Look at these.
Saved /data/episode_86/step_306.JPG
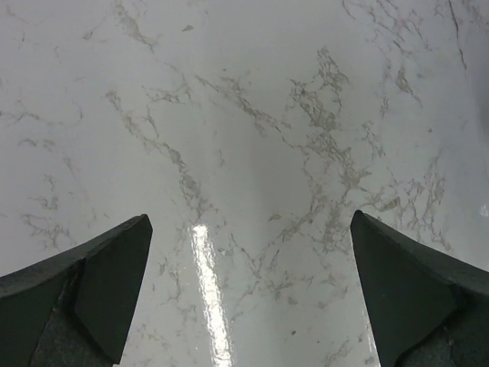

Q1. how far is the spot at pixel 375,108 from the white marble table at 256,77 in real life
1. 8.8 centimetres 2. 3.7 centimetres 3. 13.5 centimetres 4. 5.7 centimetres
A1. 3

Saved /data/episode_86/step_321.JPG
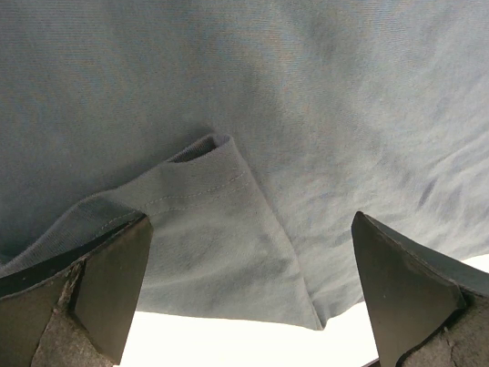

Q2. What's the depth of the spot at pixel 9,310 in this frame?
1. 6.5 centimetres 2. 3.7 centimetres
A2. 1

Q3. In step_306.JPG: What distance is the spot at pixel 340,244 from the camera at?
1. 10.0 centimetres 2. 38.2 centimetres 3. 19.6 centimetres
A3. 2

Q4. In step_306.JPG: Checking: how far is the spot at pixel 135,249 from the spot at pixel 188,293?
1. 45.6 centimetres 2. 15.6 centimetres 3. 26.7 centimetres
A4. 3

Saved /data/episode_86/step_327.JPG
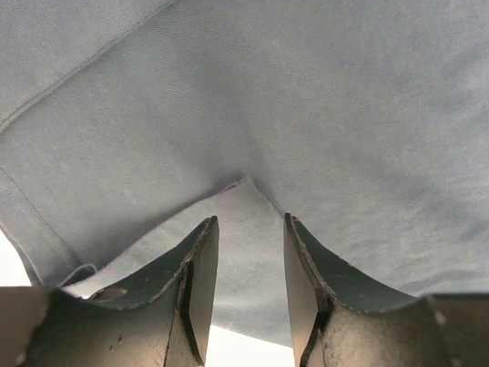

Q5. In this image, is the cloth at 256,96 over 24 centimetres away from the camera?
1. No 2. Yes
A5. 1

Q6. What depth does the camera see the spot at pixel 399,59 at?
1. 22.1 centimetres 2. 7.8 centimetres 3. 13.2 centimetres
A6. 3

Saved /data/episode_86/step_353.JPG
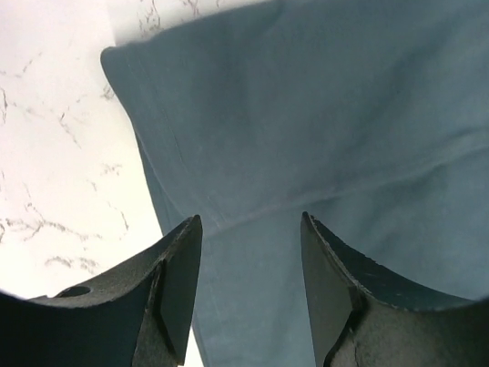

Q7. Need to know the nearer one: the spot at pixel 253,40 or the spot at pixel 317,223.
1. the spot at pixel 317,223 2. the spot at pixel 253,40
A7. 1

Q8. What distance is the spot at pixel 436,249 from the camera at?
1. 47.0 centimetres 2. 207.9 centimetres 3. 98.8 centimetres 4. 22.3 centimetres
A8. 4

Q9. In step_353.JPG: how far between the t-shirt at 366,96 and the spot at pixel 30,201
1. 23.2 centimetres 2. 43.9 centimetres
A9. 1

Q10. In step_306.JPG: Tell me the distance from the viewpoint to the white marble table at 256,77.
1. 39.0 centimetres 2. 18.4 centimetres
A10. 1

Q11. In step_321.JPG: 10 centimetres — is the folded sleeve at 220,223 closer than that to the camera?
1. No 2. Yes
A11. 1

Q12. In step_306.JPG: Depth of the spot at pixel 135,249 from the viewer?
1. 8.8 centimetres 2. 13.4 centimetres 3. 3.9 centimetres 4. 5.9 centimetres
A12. 2

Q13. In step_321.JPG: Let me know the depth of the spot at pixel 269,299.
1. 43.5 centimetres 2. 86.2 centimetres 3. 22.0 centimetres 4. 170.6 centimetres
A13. 3

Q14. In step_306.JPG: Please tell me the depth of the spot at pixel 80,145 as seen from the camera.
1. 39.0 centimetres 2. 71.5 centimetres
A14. 1

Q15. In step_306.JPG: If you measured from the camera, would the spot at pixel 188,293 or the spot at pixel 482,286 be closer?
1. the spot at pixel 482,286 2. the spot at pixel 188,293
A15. 1

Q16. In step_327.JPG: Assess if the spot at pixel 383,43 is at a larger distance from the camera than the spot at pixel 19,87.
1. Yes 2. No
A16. 2

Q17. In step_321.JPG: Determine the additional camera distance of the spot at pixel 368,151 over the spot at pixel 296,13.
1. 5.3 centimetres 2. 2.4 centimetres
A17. 1

